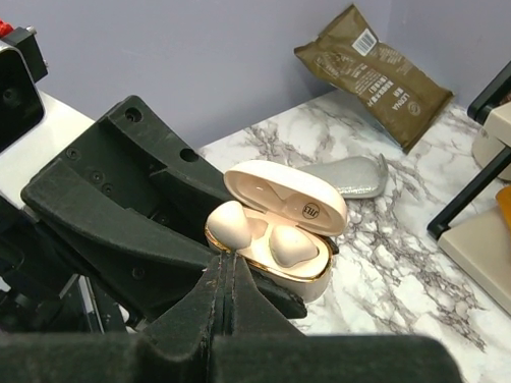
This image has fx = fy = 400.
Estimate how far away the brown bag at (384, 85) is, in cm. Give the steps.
Physical span ≈ 27.6 cm
Edge pixels: (322, 29), (429, 125)
Apparent span = √((429 − 322)² + (125 − 29)²) = 144 px
Distance from the camera = focal length × physical span / apparent span = 400 × 27.6 / 144 = 76.7 cm
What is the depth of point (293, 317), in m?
0.155
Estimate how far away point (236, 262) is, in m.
0.134
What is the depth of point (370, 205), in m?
0.635
